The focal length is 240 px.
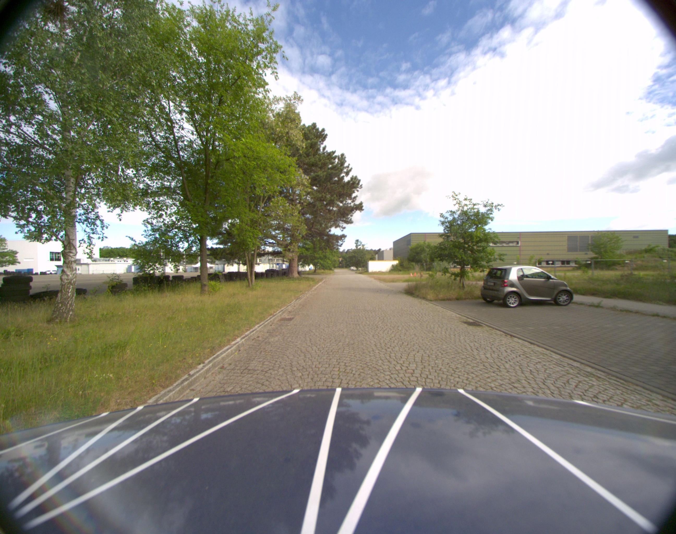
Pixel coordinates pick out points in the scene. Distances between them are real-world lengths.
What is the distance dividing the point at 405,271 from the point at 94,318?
43.3 meters

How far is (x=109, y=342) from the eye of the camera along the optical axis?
4.51m

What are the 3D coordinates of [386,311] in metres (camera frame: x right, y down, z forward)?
(1.80, 1.57, 8.99)

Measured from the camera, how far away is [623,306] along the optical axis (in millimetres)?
8731

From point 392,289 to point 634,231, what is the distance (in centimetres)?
8737

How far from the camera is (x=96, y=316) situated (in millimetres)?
6372

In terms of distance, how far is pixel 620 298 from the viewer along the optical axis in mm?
9762

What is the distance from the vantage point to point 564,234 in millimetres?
63041

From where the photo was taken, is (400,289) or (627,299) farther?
(400,289)

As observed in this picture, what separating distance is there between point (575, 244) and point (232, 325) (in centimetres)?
8712

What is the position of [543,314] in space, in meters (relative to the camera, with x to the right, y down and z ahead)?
(7.01, 1.53, 8.17)

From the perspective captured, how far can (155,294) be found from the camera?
11333 mm

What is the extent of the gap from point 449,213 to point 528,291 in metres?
6.04

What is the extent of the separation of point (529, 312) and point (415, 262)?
1709 inches

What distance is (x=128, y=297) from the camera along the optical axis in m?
10.2

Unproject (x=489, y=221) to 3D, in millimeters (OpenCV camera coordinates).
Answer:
(7645, -2434, 12081)

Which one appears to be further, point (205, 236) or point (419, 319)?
point (205, 236)

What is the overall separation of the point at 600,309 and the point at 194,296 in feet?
52.1

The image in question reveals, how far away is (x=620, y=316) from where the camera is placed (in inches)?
293

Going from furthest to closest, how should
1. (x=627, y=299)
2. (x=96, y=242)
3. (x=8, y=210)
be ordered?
(x=627, y=299) → (x=96, y=242) → (x=8, y=210)

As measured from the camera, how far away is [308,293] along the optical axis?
1453cm

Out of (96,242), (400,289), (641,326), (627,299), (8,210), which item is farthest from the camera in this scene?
(400,289)

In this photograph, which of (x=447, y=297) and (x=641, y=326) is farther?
(x=447, y=297)
